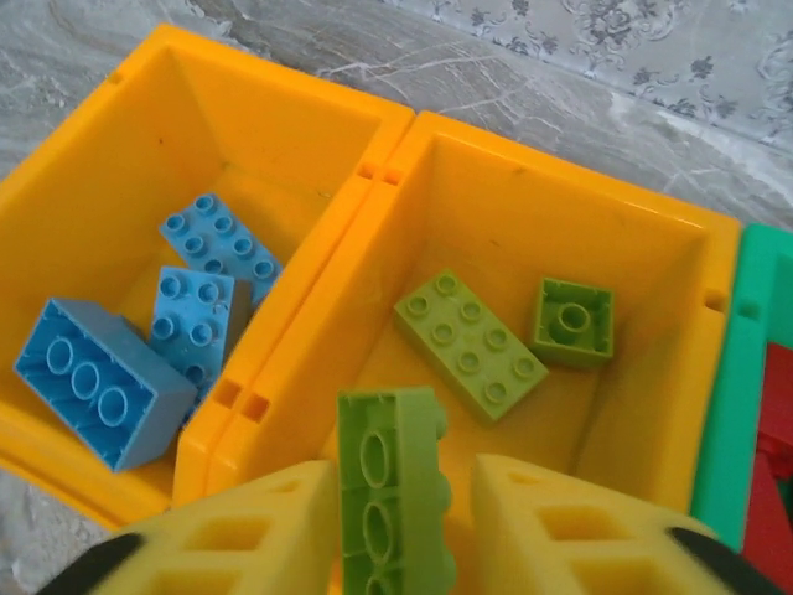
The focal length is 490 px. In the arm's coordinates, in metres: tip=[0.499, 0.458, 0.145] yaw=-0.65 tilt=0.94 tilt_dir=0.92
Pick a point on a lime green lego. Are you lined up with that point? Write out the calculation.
Lime green lego: at (390, 490)
Going straight down, the gripper lands at: (403, 481)
Gap right in the image ≈ -0.002 m
Gap up in the image ≈ -0.002 m
Image right, in the arm's axes = (cos(yaw), sin(yaw)) = (cos(-0.65), sin(-0.65)) = (0.796, -0.605)
Image up, in the arm's axes = (-sin(yaw), cos(yaw)) = (0.605, 0.796)
Move = gap right × image right + gap up × image up = -0.002 × (0.796, -0.605) + (-0.002) × (0.605, 0.796) = (-0.003, 0.000) m
Target = tip + move = (0.499, 0.458) + (-0.003, 0.000) = (0.496, 0.458) m
Length of the move = √((-0.003)² + 0.000²) = 0.003 m
Lined up (within 0.02 m)? 0.003 < 0.02, so yes
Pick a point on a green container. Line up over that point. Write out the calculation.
Green container: at (737, 410)
Going straight down, the gripper lands at: (403, 481)
Gap right in the image ≈ 0.093 m
Gap up in the image ≈ 0.021 m
Image right, in the arm's axes = (cos(yaw), sin(yaw)) = (cos(-0.65), sin(-0.65)) = (0.796, -0.605)
Image up, in the arm's axes = (-sin(yaw), cos(yaw)) = (0.605, 0.796)
Move = gap right × image right + gap up × image up = 0.093 × (0.796, -0.605) + 0.021 × (0.605, 0.796) = (0.087, -0.040) m
Target = tip + move = (0.499, 0.458) + (0.087, -0.040) = (0.586, 0.418) m
Length of the move = √(0.087² + (-0.040)²) = 0.096 m
Lined up already (within 0.02 m)? 0.096 ≥ 0.02, so no
